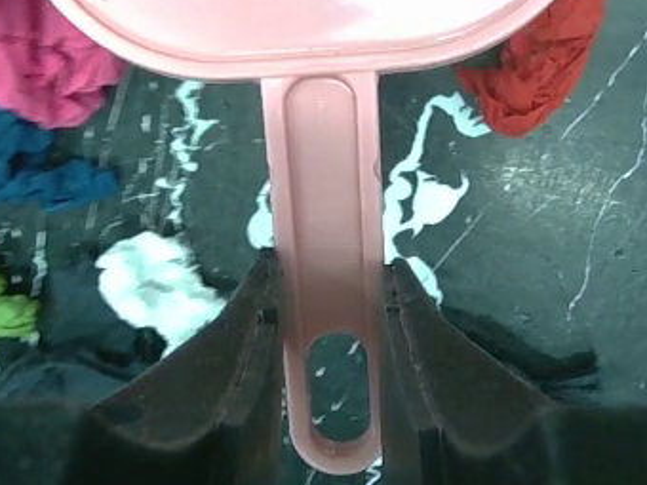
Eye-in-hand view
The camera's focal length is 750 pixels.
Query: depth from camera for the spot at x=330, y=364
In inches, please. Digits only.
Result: 10
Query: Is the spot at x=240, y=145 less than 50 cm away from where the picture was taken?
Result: yep
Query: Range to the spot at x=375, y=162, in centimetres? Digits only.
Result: 14
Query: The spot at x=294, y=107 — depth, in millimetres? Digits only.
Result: 140
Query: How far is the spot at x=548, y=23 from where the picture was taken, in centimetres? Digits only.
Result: 19
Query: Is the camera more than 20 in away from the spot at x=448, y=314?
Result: nope
